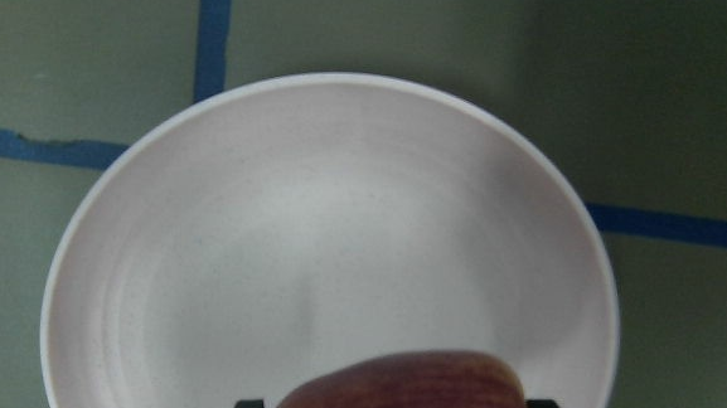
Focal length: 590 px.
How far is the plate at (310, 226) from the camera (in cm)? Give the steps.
Physical size ≈ 17.5 cm
Edges: (42, 319), (597, 232)
Size in the image = √((597 − 42)² + (319 − 232)²) = 562 px
Distance = focal length × physical size ÷ size in the image = 590 × 17.5 ÷ 562 = 18.4 cm
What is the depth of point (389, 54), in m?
0.180
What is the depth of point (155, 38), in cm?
17.9
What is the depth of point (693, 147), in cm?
19.3
